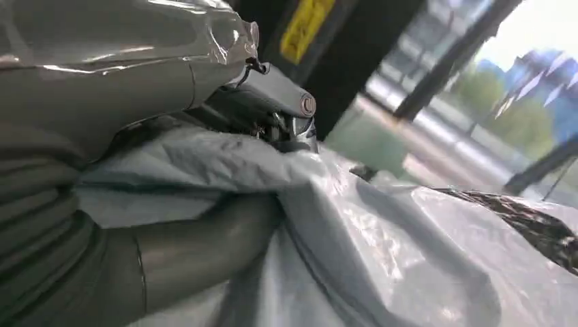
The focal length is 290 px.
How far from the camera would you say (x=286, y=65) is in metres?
0.20

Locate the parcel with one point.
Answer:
[381, 238]
